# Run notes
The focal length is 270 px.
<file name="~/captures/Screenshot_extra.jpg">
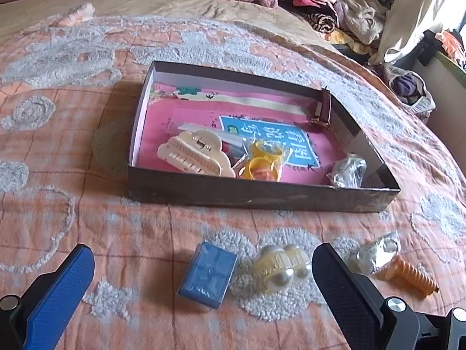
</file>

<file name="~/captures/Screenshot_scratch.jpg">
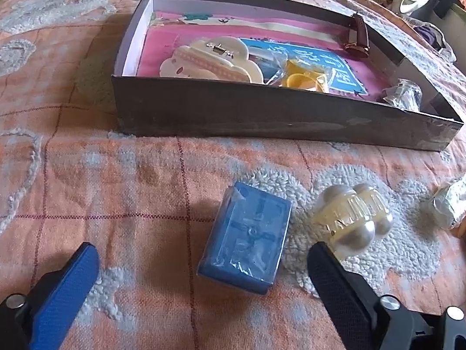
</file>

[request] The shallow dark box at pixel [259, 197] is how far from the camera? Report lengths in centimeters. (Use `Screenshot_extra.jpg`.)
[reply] 23.7
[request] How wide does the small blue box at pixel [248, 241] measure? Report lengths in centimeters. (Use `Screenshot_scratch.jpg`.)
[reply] 3.1
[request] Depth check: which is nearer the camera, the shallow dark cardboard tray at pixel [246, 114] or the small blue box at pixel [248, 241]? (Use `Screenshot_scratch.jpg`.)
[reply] small blue box
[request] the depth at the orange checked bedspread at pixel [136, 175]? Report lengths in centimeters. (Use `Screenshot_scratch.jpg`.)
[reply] 13.7
